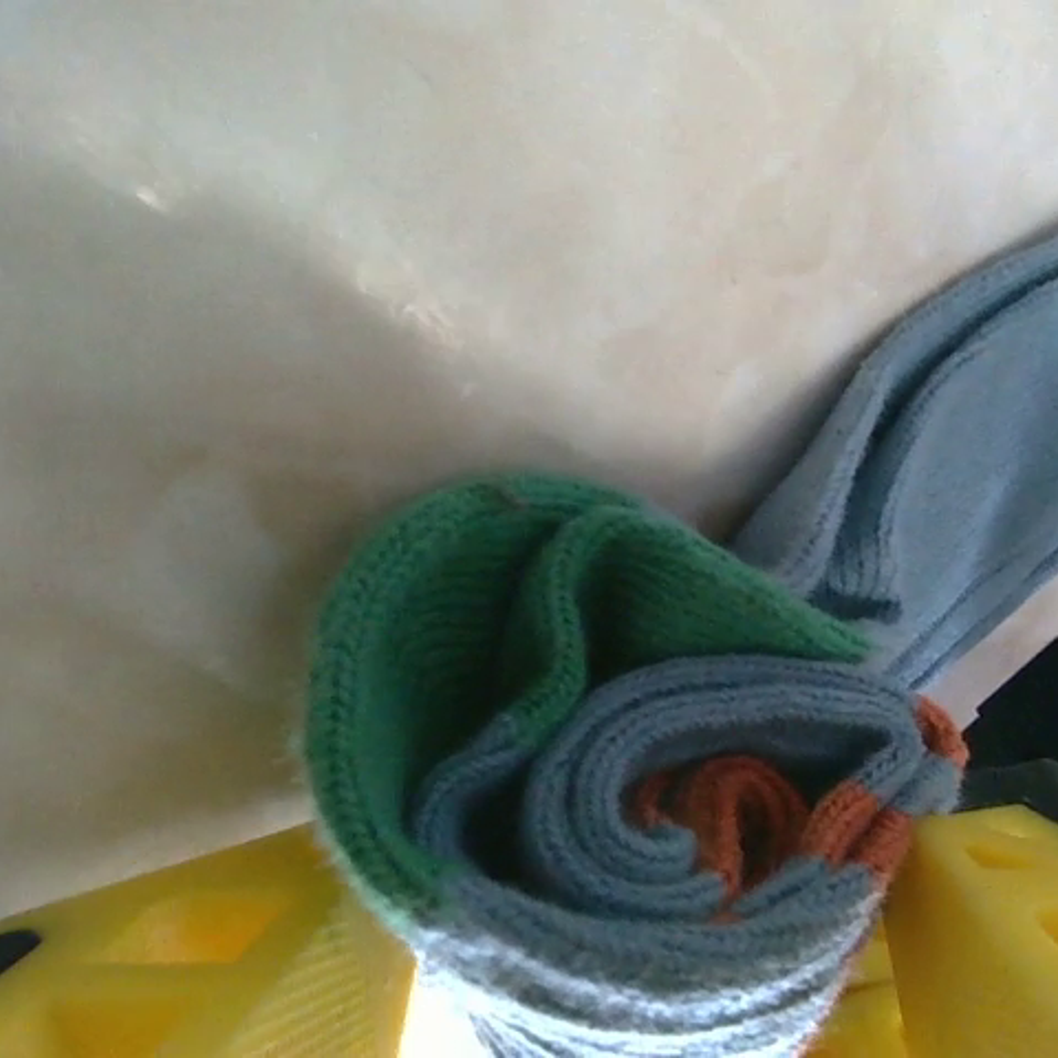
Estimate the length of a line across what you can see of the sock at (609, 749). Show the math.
Physical size ≈ 4.3 cm
Edges: (460, 997), (728, 553)
Size in the image = √((728 - 460)² + (997 - 553)²) = 519 px
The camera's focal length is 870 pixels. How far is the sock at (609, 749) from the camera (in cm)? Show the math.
Depth = focal length · physical size / size in the image = 870 · 4.3 / 519 = 7.2 cm
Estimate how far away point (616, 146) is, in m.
0.071
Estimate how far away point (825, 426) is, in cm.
11.1
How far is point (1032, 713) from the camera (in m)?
0.159
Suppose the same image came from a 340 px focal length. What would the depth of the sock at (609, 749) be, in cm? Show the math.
Depth = focal length · physical size / size in the image = 340 · 4.3 / 519 = 2.8 cm
